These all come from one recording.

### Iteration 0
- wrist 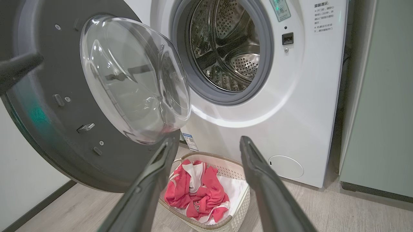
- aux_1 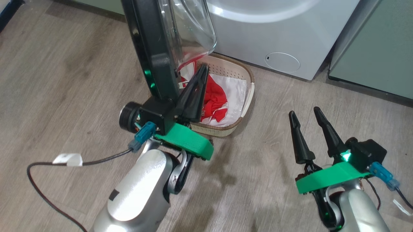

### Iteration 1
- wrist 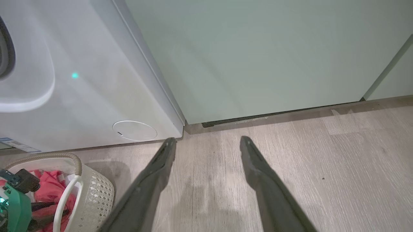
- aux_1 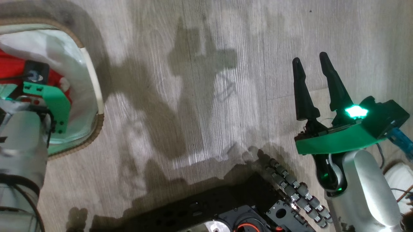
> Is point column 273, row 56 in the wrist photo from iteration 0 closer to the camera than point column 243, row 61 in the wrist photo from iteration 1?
No.
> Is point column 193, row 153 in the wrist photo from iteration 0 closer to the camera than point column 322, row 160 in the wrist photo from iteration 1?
No.
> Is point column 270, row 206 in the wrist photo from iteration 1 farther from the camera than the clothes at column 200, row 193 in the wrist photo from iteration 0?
No.
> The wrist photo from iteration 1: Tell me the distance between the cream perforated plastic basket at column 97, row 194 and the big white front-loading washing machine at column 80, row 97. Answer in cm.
Around 22.5 centimetres.
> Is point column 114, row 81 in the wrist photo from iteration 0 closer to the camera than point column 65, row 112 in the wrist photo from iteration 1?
Yes.
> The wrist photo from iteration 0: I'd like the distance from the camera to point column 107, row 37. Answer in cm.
Around 26.0 centimetres.
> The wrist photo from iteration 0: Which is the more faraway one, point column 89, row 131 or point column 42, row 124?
Point column 89, row 131.
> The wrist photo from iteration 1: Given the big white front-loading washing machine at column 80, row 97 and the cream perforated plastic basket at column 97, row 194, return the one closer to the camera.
The big white front-loading washing machine.
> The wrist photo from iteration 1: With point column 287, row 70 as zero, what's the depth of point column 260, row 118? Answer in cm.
Around 15.6 centimetres.
